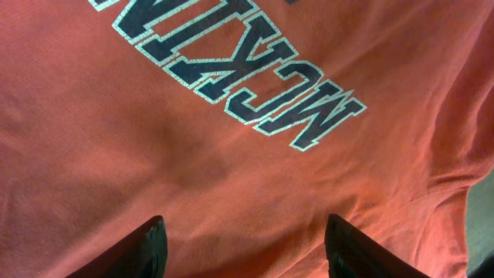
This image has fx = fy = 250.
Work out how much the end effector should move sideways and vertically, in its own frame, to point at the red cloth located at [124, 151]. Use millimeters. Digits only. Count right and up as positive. [-48, 24]
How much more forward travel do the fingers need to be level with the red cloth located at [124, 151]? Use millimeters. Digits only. 16
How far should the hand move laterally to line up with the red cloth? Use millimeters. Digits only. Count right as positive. -48
